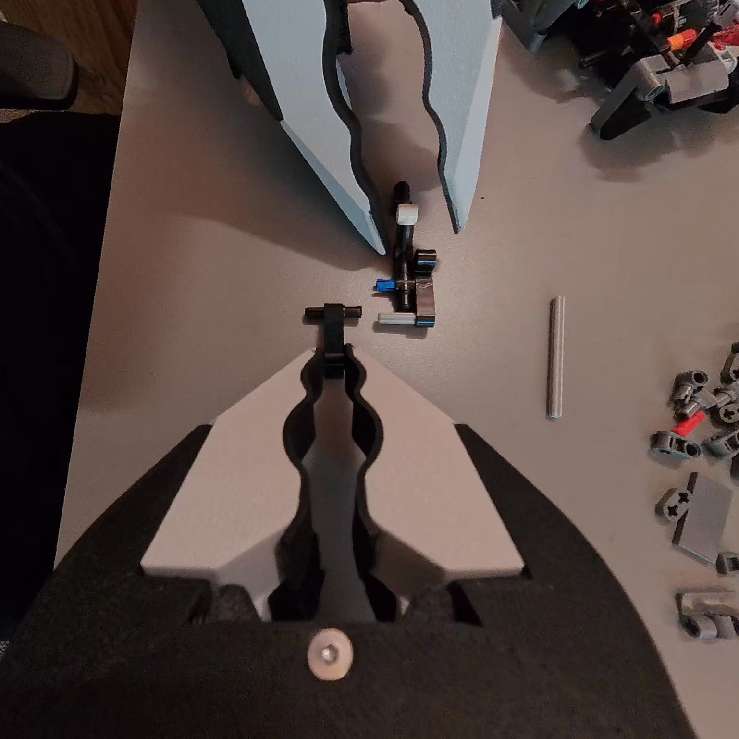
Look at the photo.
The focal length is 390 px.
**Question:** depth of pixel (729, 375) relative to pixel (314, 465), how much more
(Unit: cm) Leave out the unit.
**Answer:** 3.8

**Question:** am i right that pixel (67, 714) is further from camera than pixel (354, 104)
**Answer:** no

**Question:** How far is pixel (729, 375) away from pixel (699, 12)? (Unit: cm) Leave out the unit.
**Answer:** 18.6

